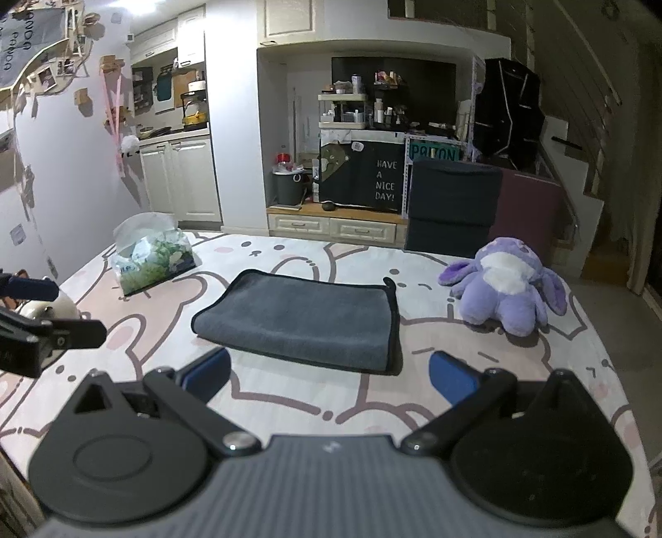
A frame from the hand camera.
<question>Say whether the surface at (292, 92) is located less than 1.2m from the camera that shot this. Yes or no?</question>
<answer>No.</answer>
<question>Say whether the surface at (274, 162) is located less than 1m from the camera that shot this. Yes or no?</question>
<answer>No.</answer>
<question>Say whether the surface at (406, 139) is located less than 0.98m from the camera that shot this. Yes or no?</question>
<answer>No.</answer>
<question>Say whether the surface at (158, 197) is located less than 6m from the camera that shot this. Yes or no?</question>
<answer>Yes.</answer>
